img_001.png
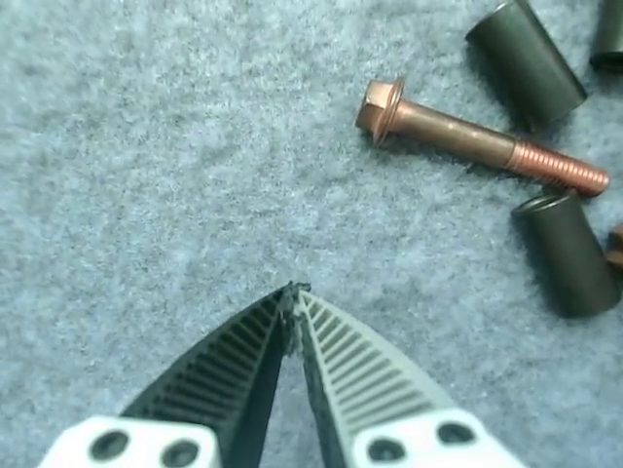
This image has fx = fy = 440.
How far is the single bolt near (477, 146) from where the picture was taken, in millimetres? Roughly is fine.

About 132 millimeters.

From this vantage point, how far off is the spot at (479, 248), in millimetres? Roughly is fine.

About 140 millimeters.

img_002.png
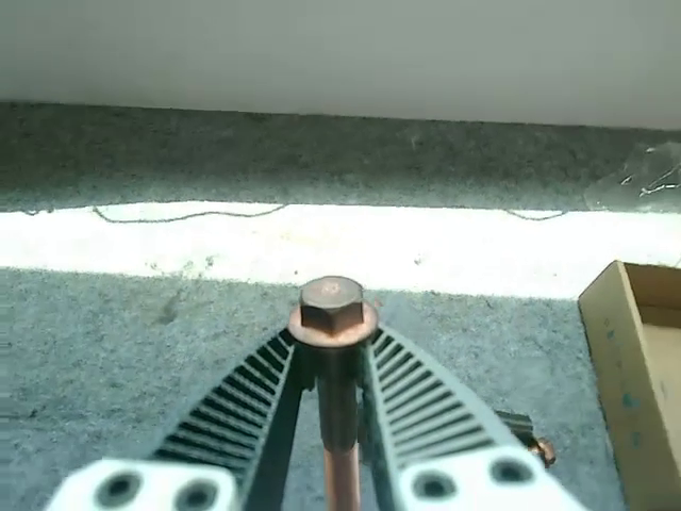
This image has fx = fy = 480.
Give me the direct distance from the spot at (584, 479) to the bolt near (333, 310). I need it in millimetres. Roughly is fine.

About 266 millimeters.

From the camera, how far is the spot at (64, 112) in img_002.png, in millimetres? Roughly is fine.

About 459 millimeters.

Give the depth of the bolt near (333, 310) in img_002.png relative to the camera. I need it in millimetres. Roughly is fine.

About 105 millimeters.

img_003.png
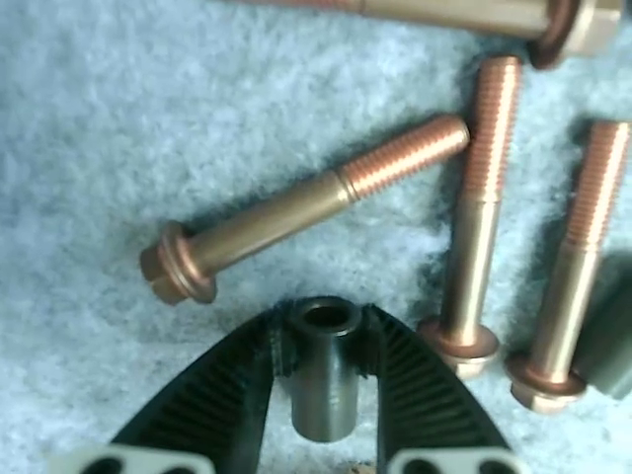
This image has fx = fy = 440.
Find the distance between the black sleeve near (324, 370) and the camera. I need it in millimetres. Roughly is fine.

About 100 millimeters.

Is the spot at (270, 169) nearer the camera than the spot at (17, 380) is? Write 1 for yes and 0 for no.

1

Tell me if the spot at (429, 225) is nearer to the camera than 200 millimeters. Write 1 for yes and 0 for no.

1

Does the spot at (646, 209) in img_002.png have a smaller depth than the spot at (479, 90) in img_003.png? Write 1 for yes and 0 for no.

0

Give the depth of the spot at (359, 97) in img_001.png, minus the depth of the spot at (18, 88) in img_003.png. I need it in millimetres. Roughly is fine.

54 millimeters.

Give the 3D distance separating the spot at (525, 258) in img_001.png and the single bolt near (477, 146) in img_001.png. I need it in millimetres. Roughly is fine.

About 39 millimeters.

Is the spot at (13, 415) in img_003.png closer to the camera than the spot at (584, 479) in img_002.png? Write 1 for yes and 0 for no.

1

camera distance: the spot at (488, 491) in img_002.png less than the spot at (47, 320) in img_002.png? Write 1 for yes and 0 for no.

1

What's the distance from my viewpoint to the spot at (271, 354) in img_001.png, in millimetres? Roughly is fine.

About 110 millimeters.

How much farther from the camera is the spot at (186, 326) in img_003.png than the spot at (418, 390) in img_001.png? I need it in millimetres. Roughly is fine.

24 millimeters.

